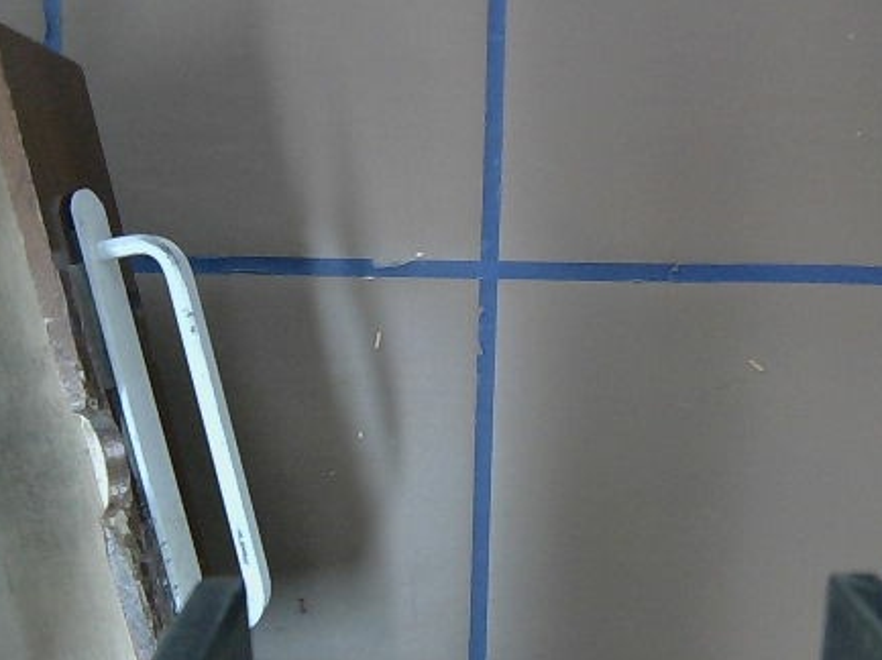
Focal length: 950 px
how far is the handle in front of gripper along the direction its pointing
(in mm) Tell me briefly.
Something like 210mm.

Need the left-right offset of the handle wrt the fingertips. (in mm) Tell me briefly.
For the handle: 153mm to the left.

In the wrist image, what vertical offset does the handle have from the end effector's pointing axis in mm? Tell me briefly.
A correction of 40mm up.

